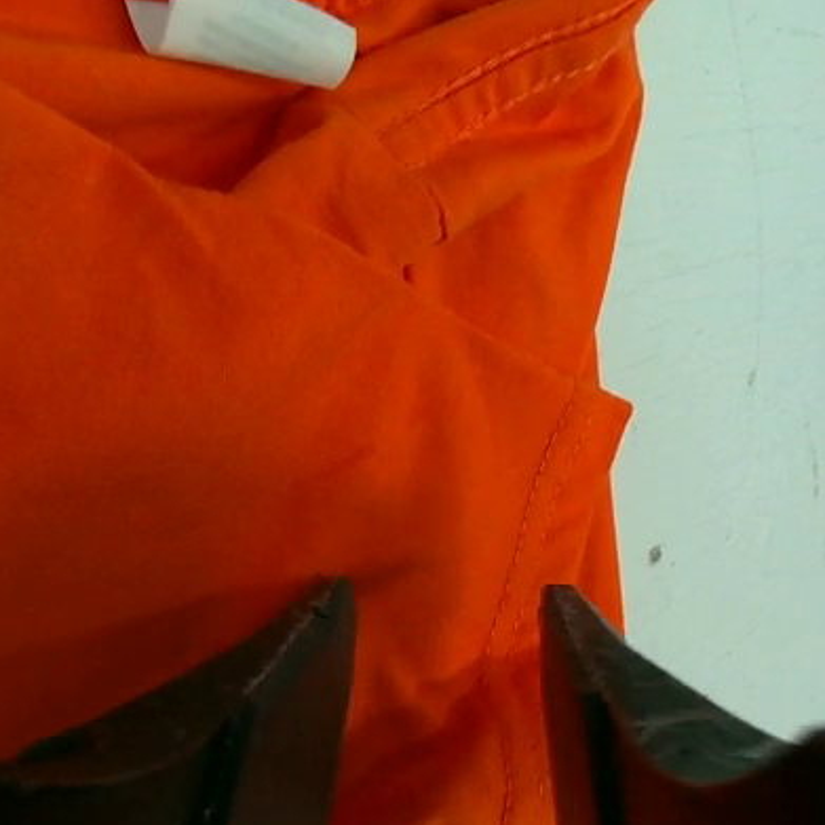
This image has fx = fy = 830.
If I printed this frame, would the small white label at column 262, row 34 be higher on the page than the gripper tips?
Yes.
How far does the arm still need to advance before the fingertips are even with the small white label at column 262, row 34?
4.6 cm.
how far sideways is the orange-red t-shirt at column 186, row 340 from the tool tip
3.6 cm to the left.
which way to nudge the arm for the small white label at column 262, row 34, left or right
Left.
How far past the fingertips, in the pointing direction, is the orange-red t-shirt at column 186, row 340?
1.1 cm.
